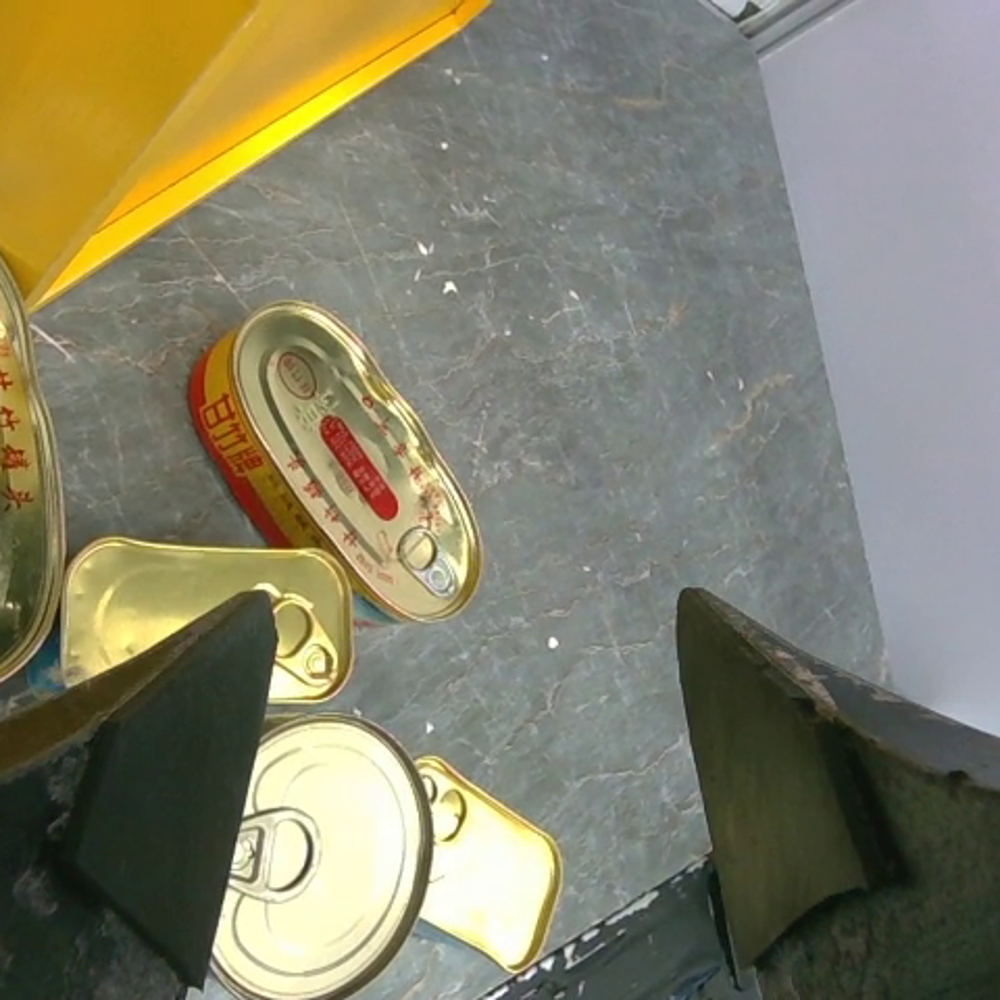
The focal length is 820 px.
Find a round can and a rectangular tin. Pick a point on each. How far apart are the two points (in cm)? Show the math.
Round can: pixel (334, 853), depth ≈ 22.0 cm
Rectangular tin: pixel (496, 873), depth ≈ 32.8 cm
Difference across the image ≈ 7.2 cm
Depth difference = 32.8 − 22.0 = 10.8 cm
Distance = √(difference across the image² + depth difference²) = √(7.2² + 10.8²) = 13.0 cm
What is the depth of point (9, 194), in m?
0.227
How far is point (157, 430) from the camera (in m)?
0.317
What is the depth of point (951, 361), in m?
0.757
